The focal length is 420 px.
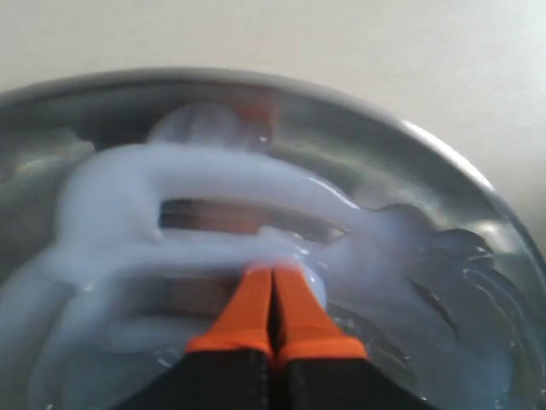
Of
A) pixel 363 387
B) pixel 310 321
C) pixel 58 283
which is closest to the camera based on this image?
pixel 363 387

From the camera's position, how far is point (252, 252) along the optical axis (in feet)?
0.40

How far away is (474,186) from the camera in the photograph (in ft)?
0.45

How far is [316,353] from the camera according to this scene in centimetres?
7.6

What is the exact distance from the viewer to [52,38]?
4.01 inches

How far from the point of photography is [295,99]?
0.374 feet

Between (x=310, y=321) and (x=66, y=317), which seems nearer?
(x=310, y=321)

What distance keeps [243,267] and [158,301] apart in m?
0.03

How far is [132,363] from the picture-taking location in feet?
0.39

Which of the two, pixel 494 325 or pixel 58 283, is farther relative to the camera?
pixel 494 325

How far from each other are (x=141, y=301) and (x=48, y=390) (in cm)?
3.4

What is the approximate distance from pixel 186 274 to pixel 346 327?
0.05 metres

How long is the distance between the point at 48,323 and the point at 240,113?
75 millimetres

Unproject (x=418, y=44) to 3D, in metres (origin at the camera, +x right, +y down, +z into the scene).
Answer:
(0.044, -0.042, 0.126)

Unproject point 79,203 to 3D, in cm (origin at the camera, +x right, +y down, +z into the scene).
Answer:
(-4.9, 0.5, 10.8)

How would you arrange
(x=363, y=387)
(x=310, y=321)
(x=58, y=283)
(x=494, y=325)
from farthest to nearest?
1. (x=494, y=325)
2. (x=58, y=283)
3. (x=310, y=321)
4. (x=363, y=387)

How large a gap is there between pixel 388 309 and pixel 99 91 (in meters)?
0.11

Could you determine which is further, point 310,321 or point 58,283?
point 58,283

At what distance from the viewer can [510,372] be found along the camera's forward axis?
0.15 meters

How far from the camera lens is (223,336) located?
7.9 cm

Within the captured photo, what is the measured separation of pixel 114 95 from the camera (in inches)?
4.09

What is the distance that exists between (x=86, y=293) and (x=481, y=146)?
12.6 centimetres

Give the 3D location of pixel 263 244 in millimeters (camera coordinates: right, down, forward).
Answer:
(-2, 17, 121)
